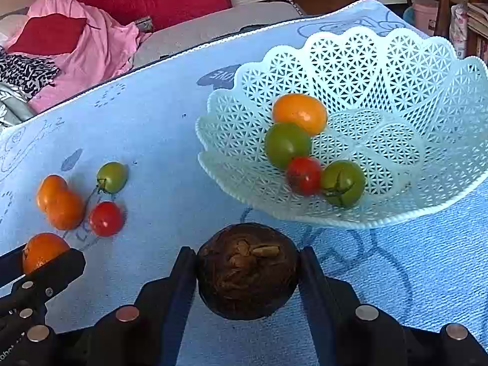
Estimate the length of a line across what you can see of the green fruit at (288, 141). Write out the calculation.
Physical span ≈ 3.3 cm
Endpoints: (265, 156), (304, 131)
Span in the image = √((304 - 265)² + (156 - 131)²) = 46 px
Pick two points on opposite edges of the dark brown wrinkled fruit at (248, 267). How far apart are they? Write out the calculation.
Physical span ≈ 3.7 cm
Endpoints: (248, 222), (248, 320)
Span in the image = 320 - 222 = 98 px
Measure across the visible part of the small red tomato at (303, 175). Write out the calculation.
Physical span ≈ 2.5 cm
Endpoints: (301, 195), (305, 156)
Span in the image = √((305 - 301)² + (195 - 156)²) = 39 px
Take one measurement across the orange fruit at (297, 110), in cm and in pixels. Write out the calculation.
Physical span ≈ 4.4 cm
Endpoints: (274, 102), (326, 122)
Span in the image = √((326 - 274)² + (122 - 102)²) = 56 px
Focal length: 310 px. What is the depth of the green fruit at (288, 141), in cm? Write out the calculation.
Distance from the camera = focal length × physical span / span in the image = 310 × 3.3 / 46 = 22.2 cm
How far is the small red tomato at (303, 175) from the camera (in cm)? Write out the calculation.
Distance from the camera = focal length × physical span / span in the image = 310 × 2.5 / 39 = 19.9 cm
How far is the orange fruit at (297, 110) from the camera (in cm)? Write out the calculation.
Distance from the camera = focal length × physical span / span in the image = 310 × 4.4 / 56 = 24.4 cm
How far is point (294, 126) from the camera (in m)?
0.22
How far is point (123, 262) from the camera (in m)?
0.22
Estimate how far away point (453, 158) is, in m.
0.17
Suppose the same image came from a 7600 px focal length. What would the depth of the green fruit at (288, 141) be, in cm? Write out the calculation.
Distance from the camera = focal length × physical span / span in the image = 7600 × 3.3 / 46 = 545.2 cm
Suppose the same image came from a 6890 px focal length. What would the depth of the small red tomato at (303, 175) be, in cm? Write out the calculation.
Distance from the camera = focal length × physical span / span in the image = 6890 × 2.5 / 39 = 441.7 cm
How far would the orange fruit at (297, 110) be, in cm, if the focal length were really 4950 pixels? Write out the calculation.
Distance from the camera = focal length × physical span / span in the image = 4950 × 4.4 / 56 = 388.9 cm
